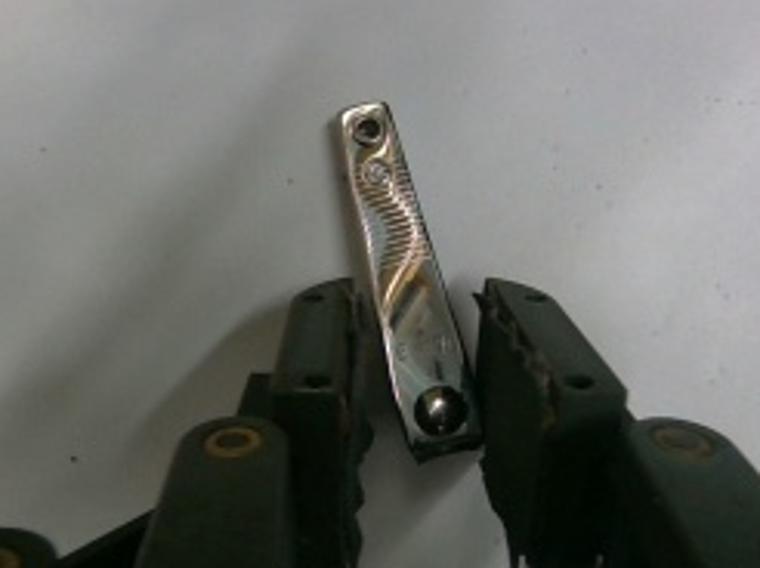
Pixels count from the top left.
what depth is the shiny metal nail clipper at
(Unit: cm)
9.6
In the real world, how wide is the shiny metal nail clipper? (Unit: cm)
1.1
